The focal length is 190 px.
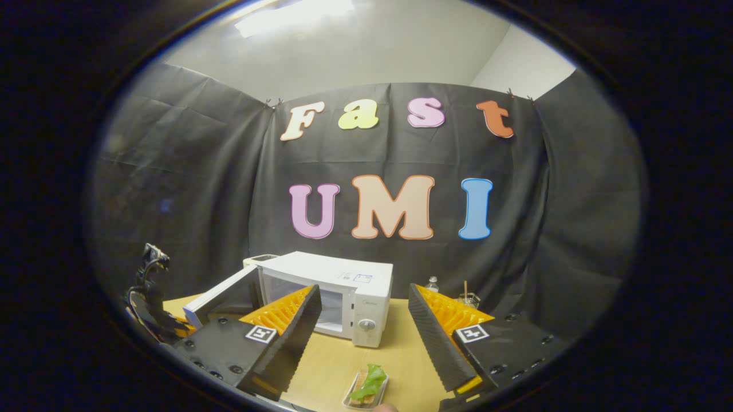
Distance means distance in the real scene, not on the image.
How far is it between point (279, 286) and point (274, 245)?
432 millimetres

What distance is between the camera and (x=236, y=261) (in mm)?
833

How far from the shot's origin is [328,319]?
49.6 cm

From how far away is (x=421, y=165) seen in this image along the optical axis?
75.7cm

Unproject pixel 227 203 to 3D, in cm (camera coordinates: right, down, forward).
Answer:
(-78.1, -4.0, 80.2)

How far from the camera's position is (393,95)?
2.636 feet

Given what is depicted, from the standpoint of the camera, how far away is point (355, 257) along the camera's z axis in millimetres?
806

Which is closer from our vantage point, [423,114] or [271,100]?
[423,114]

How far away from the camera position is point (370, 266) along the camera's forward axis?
1.993ft

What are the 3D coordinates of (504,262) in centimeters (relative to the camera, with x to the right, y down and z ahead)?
(64.5, 28.1, 65.3)

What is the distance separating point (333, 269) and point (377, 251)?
0.944 feet

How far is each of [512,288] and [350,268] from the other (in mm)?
837

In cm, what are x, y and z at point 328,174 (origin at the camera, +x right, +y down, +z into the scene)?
(-19.0, -19.1, 85.2)

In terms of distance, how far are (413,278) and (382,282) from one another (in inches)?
14.16

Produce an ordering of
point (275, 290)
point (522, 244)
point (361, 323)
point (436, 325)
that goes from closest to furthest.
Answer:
1. point (436, 325)
2. point (361, 323)
3. point (275, 290)
4. point (522, 244)

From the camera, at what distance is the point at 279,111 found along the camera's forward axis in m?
0.969

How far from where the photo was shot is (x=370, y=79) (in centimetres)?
89.3

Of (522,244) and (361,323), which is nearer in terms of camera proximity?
(361,323)

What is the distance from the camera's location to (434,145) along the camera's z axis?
2.451 feet

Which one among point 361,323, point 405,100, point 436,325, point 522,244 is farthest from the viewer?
point 405,100

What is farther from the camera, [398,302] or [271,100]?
[271,100]

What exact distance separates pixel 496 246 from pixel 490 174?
37.1 cm

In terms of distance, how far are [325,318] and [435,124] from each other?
102.6 centimetres
